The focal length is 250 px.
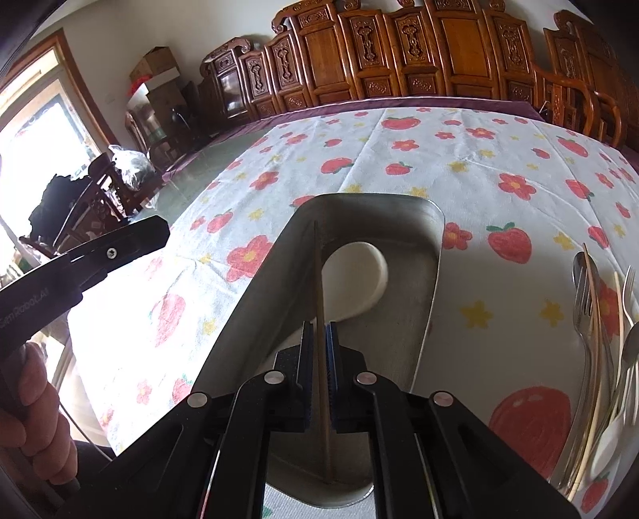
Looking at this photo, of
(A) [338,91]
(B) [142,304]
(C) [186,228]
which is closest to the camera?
(B) [142,304]

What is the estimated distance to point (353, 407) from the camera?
69 mm

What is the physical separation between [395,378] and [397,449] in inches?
4.33

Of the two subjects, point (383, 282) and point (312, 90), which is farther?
point (312, 90)

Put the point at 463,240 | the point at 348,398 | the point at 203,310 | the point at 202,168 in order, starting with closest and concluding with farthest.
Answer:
the point at 348,398
the point at 463,240
the point at 203,310
the point at 202,168

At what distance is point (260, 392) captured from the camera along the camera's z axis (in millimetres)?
70

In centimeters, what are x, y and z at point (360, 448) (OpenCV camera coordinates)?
(2.7, 11.6, 12.6)

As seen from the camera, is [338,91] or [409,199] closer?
[409,199]

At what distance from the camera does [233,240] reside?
0.31 m

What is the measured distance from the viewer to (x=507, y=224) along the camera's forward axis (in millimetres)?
190

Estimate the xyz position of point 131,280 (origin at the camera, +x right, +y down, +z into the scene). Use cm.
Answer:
(-34.3, 2.1, 35.8)

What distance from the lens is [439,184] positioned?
0.837 feet

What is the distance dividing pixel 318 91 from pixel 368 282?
1299 mm

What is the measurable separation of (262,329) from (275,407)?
11.8cm

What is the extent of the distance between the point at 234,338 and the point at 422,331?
0.13m

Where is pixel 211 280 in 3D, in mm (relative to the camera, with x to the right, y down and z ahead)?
(-127, 13, 274)

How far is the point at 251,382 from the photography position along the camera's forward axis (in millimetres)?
75

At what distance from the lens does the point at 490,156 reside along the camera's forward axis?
26.3cm

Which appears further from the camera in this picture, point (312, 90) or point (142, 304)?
point (312, 90)

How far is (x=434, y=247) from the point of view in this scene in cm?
18.8

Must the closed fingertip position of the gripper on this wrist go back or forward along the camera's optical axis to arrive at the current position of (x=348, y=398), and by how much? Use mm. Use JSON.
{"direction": "back", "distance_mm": 57}

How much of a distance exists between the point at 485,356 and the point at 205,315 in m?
0.26

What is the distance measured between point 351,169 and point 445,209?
159 mm

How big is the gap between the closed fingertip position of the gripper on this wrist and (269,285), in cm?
7.2

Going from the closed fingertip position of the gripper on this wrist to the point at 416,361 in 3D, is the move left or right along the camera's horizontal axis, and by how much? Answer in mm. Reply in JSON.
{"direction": "right", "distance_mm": 66}

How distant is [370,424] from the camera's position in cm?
6.5

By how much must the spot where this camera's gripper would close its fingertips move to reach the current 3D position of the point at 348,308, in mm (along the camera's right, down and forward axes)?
(21, -8, 46)
